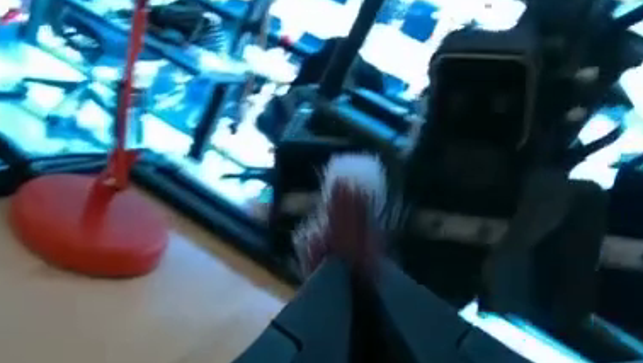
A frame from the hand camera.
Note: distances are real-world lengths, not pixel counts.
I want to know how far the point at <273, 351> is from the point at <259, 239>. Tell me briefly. Best guess: 61.6 centimeters.
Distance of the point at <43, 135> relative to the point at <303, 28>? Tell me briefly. The distance is about 155.1 centimeters.
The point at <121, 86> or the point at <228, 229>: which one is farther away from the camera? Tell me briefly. The point at <228, 229> lies farther out.
